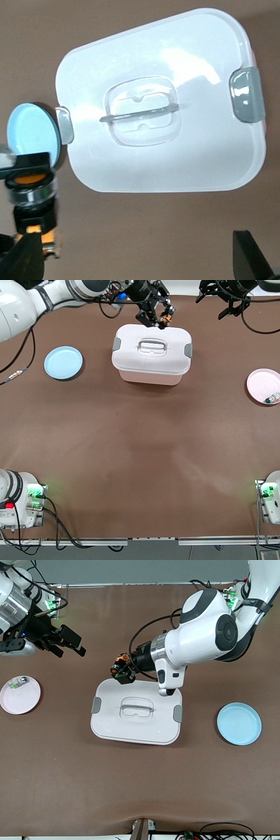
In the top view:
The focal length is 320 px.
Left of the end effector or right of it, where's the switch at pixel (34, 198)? left
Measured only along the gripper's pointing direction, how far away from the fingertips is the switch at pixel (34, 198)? 6.7 inches
